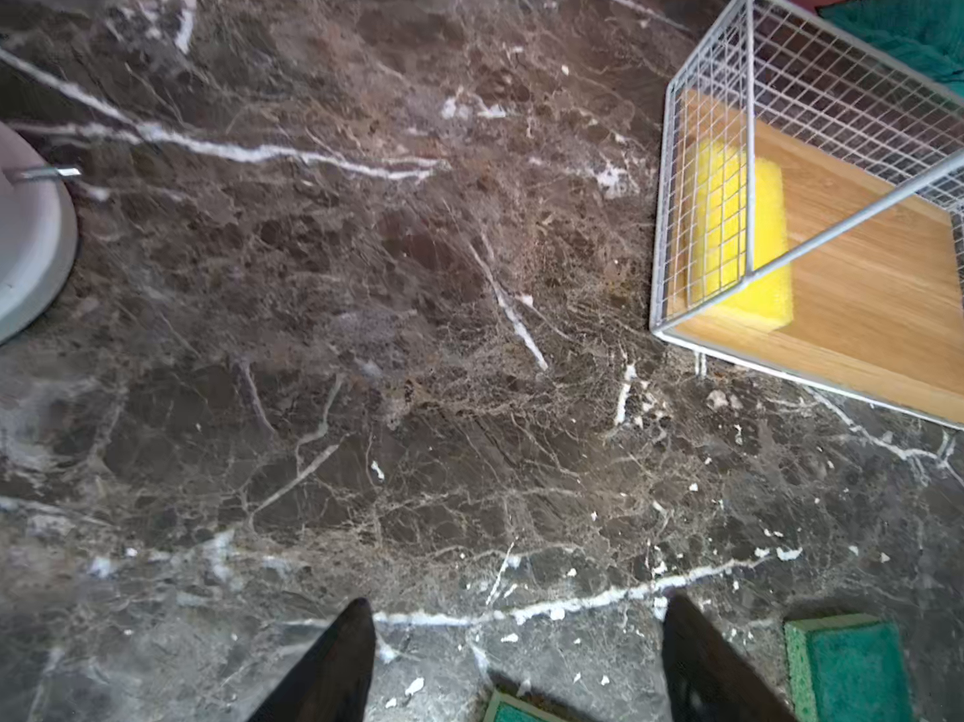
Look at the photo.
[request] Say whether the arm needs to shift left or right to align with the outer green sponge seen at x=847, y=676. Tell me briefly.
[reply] Right, judging by the image.
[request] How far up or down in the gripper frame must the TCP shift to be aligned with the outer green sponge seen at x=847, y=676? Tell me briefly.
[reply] 18.0 centimeters down in the wrist view.
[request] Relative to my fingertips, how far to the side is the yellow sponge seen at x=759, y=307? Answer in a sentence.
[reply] It's 15.7 centimeters right.
